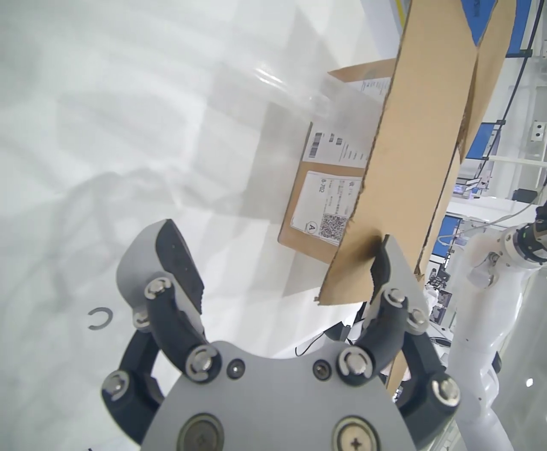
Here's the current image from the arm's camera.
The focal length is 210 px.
1. Is the surface at (83,167) more in the foreground than the surface at (181,104)? Return a boolean.
true
2. Is the surface at (169,188) more in the foreground than the surface at (98,156)? Return a boolean.
false
3. Is the surface at (156,62) more in the foreground than the surface at (114,28)? Return a boolean.
false
4. How far is the surface at (229,253) from where the picture was taken? (in inches) Just the number.
8.9
5. How long would a straight line from the surface at (169,188) to the surface at (114,28) be? (in inches) Just the number.
4.0
